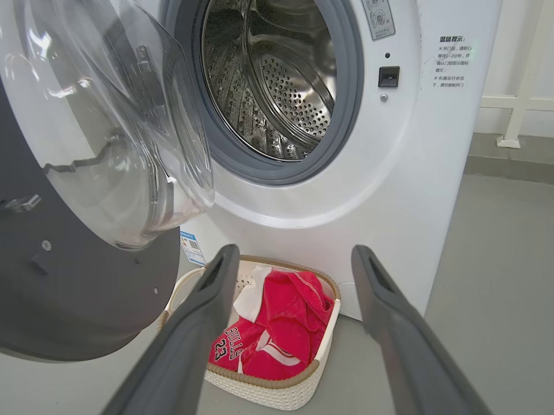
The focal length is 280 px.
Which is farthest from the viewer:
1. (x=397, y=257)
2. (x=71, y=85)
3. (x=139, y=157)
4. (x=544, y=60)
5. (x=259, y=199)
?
(x=544, y=60)

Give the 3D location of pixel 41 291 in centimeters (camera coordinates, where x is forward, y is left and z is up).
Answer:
(17.1, 14.4, -5.1)

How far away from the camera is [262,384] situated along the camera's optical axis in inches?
14.87

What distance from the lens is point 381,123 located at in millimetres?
363

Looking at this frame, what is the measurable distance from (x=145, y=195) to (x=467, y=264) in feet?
2.43

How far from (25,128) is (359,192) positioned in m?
0.37

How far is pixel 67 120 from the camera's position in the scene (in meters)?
0.21

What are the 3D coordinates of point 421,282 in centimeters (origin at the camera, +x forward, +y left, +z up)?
(43.4, -22.9, -11.9)

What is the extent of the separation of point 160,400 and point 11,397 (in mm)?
798

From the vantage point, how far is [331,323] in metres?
0.41

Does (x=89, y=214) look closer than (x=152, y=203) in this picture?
Yes

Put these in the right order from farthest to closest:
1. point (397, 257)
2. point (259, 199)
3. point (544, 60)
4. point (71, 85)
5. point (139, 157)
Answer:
point (544, 60) → point (259, 199) → point (397, 257) → point (139, 157) → point (71, 85)

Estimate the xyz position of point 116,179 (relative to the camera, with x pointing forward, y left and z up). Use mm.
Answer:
(245, 135, 23)

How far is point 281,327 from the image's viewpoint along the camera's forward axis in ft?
1.54

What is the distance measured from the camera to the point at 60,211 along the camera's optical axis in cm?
19.0

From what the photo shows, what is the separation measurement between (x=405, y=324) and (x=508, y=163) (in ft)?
3.97

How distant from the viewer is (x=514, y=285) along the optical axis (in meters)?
0.61

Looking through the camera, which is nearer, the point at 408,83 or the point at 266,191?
the point at 408,83

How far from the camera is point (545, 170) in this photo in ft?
3.02

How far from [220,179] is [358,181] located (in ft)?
0.91

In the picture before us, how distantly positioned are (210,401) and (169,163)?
44.4 centimetres

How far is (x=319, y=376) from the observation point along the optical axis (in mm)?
451

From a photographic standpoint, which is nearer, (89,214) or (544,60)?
(89,214)
